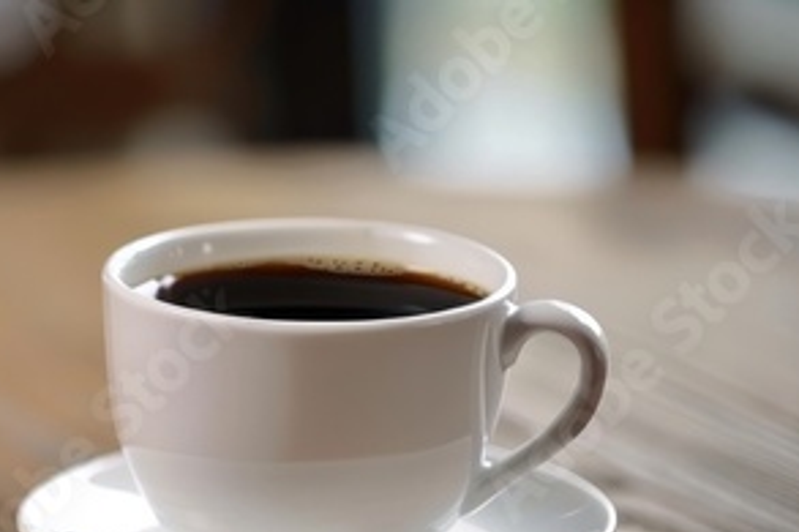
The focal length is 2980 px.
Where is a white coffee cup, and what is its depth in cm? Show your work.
Position in the image: (323, 399)
Edges: (115, 410), (601, 394)
Apparent size = sqrt((601 - 115)**2 + (410 - 394)**2) = 486 px
Real size ~ 11.1 cm
Distance = focal length * real size / apparent size = 2980 * 11.1 / 486 = 68.1 cm
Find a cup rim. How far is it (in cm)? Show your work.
Position in the image: (304, 222)
Edges: (102, 271), (516, 282)
Apparent size = sqrt((516 - 102)**2 + (282 - 271)**2) = 414 px
Real size ~ 9.8 cm
Distance = focal length * real size / apparent size = 2980 * 9.8 / 414 = 70.5 cm
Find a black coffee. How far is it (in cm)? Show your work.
Position in the image: (314, 290)
Edges: (140, 287), (484, 293)
Apparent size = sqrt((484 - 140)**2 + (293 - 287)**2) = 344 px
Real size ~ 8.3 cm
Distance = focal length * real size / apparent size = 2980 * 8.3 / 344 = 71.9 cm
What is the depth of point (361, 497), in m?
0.676
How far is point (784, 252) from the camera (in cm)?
96.3
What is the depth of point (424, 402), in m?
0.672
